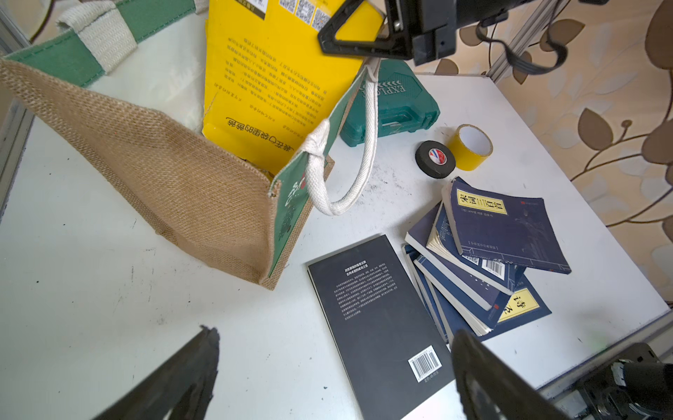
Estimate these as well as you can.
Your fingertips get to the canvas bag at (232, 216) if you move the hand 0.076 m left, 0.005 m up and 0.091 m forward.
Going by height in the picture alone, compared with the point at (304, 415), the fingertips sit higher.
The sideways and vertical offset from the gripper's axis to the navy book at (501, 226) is 0.274 m right and 0.110 m down.
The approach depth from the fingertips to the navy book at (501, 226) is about 0.271 m.
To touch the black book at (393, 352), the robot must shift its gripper 0.080 m right, 0.222 m down and 0.143 m forward.
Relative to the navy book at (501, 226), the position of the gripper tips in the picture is lower.
